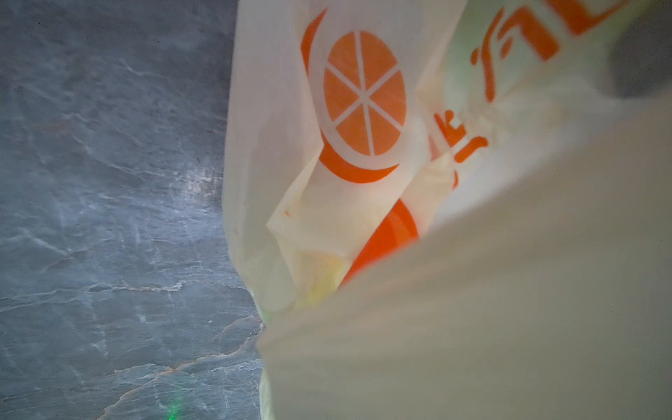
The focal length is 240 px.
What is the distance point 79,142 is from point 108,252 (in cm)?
4.3

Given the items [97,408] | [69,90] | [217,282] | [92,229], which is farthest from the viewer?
[97,408]

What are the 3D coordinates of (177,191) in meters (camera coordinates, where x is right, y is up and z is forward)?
(-0.061, 0.003, 0.090)

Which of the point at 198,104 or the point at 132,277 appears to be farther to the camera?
the point at 132,277

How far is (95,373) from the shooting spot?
0.415ft

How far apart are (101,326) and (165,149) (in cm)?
9.4

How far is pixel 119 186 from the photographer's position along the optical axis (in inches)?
3.32

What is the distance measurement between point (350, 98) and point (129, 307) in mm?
134

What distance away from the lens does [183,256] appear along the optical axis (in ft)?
0.344

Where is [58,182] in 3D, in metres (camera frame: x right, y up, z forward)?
(-0.094, 0.005, 0.079)

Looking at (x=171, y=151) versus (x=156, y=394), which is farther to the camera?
(x=156, y=394)

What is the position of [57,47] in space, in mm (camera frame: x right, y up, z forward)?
(-76, 39, 64)

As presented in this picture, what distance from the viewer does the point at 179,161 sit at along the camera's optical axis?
0.279 ft

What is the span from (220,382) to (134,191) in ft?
0.452

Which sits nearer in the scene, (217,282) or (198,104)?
(198,104)

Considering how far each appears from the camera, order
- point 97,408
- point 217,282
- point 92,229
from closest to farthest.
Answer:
point 92,229 < point 217,282 < point 97,408

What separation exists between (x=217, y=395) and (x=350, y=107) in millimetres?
198

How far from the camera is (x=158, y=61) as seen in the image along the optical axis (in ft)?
0.231

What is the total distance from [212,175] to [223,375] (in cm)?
13.6

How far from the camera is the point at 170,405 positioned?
0.157 meters

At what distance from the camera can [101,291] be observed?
0.103m

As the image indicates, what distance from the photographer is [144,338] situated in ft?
0.402

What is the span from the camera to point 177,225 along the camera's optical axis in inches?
3.82
